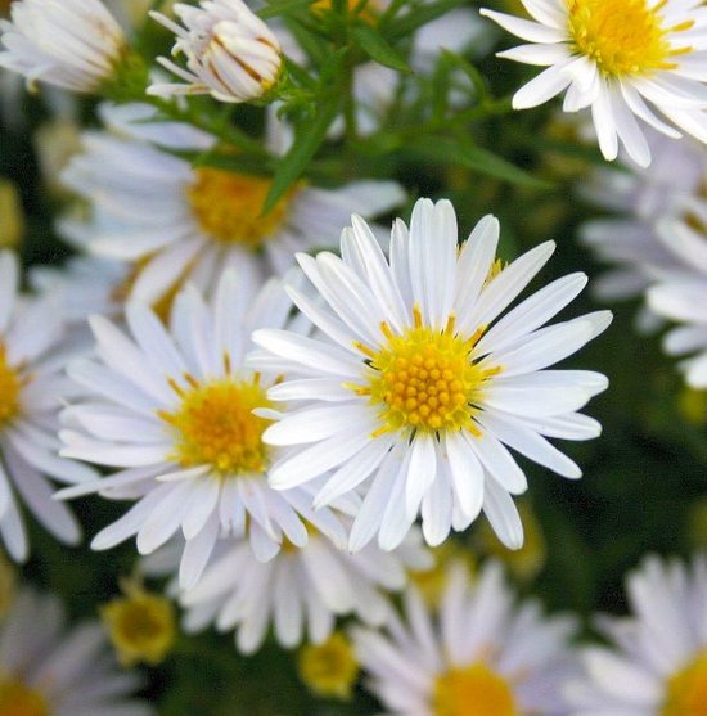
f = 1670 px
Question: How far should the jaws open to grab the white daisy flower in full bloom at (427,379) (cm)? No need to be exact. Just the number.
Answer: 3

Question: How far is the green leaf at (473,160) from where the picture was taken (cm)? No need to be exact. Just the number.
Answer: 15

